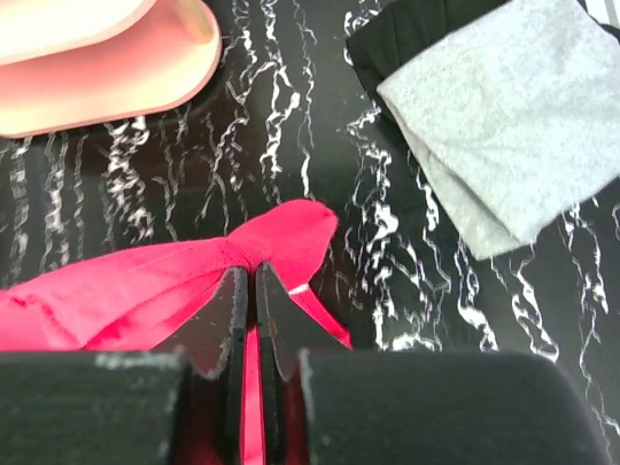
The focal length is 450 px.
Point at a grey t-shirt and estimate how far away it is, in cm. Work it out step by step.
Pixel: (511, 106)
Endpoints: (472, 23), (575, 203)
Span in the image = √((575 − 472)² + (203 − 23)²) = 207 px
Real span ≈ 21.8 cm
Depth = focal length × real span ÷ span in the image = 450 × 21.8 ÷ 207 = 47.4 cm
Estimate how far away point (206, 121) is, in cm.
60.7
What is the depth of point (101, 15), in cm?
44.1
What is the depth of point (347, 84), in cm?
57.2
